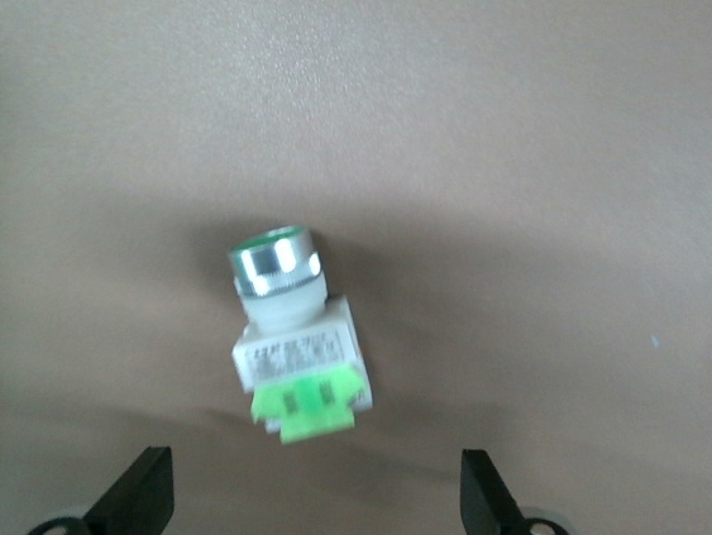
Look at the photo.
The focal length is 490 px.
In three-dimensional space, how far apart are the spot at (629, 428) and the spot at (223, 113)? Reply in plain English. approx 7.4 inches
depth of the spot at (316, 72)
Reply in plain English. 6.1 inches from the camera.
How far is the spot at (114, 531) away from the spot at (316, 72)? Reply in plain English. They're about 5.4 inches apart.
How much is the distance from the spot at (605, 53) to the spot at (374, 77)? Reply in plain English. That's roughly 2.9 inches.
Find the depth of the spot at (114, 531). Reply in plain English. Roughly 4.4 inches.
Find out if the spot at (374, 77) is farther than 12 inches from the camera
Yes or no? No
